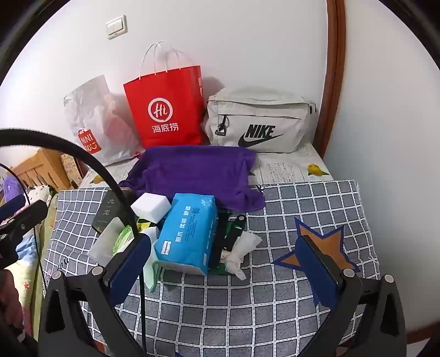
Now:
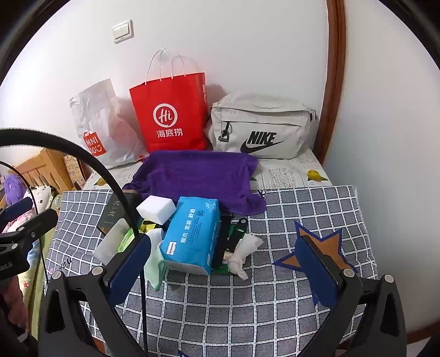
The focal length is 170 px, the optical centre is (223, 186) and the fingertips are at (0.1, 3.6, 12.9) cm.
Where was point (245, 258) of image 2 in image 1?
[243, 257]
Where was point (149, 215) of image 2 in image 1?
[143, 214]
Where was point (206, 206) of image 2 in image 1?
[202, 203]
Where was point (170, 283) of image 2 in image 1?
[167, 283]
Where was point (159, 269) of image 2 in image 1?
[153, 269]
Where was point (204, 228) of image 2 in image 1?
[200, 226]
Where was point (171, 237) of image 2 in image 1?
[166, 237]
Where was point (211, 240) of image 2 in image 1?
[208, 239]
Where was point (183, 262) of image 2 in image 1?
[177, 262]
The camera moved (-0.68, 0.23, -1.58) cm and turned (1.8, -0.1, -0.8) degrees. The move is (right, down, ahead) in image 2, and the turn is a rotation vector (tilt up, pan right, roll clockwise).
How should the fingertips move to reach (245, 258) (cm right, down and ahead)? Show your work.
In image 1: (243, 257)
Lens distortion: small
With the camera's turn undone = (243, 257) rotated by (-1.8, 0.1, 0.8) degrees = (243, 264)
Disparity in y = 264 - 258 = 6 px, too small to triangulate
Estimated depth ≈ 31.2 cm
Right of the camera ≈ 4.3 cm
Down from the camera ≈ 14.2 cm
From the fingertips = (right, down, depth) - fingertips = (4.3, 14.2, 31.2) - (0.1, 3.6, 12.9) = (4.2, 10.6, 18.3) cm
Would the fingertips close on that exact spot? no
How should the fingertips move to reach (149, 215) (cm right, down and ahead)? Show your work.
In image 1: (143, 214)
Lens distortion: small
With the camera's turn undone = (143, 214) rotated by (-1.8, 0.1, 0.8) degrees = (142, 218)
Disparity in x = 142 - 149 = -7 px, too small to triangulate
Estimated depth ≈ 32.4 cm
Right of the camera ≈ -15.2 cm
Down from the camera ≈ 6.0 cm
From the fingertips = (right, down, depth) - fingertips = (-15.2, 6.0, 32.4) - (0.1, 3.6, 12.9) = (-15.3, 2.4, 19.5) cm
Would the fingertips close on that exact spot? no
